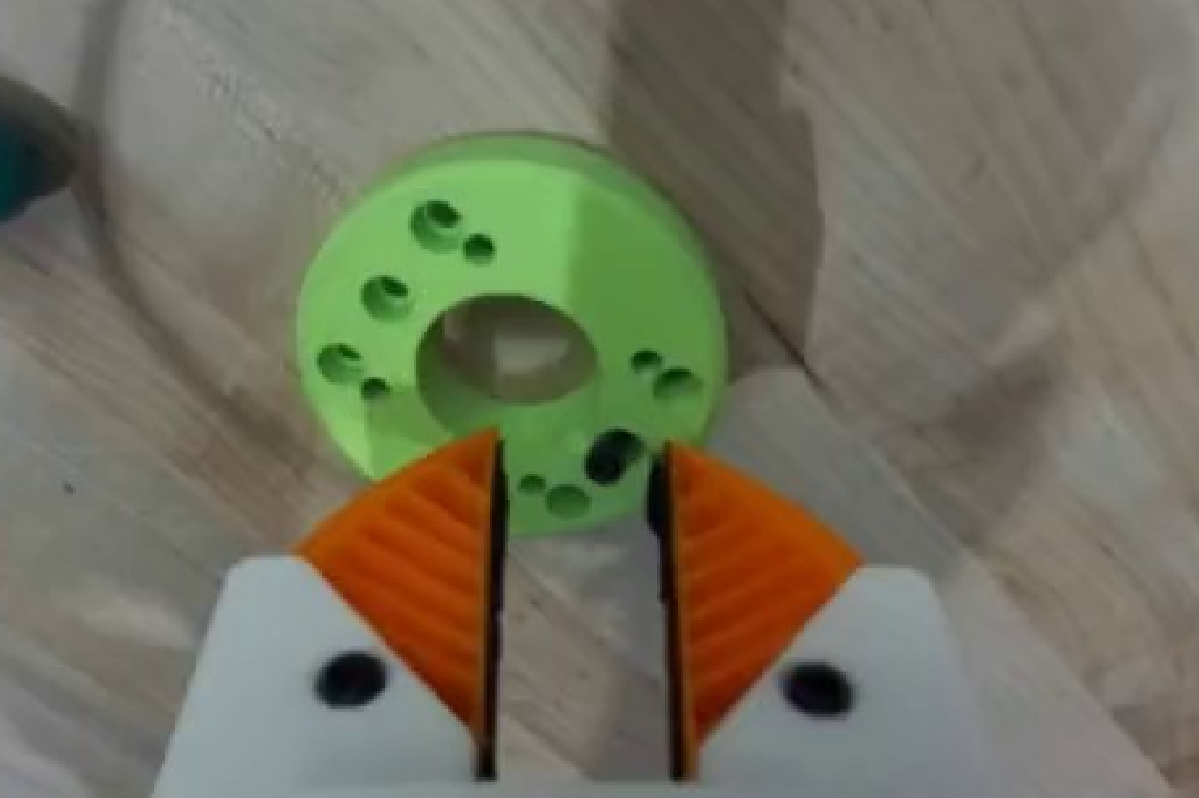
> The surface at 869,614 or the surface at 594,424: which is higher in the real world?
surface at 869,614
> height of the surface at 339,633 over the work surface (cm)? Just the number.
11.9
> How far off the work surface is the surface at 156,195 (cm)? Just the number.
0.0
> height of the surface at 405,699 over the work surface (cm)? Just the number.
12.7
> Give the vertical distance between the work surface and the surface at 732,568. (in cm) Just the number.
10.3
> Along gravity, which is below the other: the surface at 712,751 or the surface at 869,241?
surface at 869,241
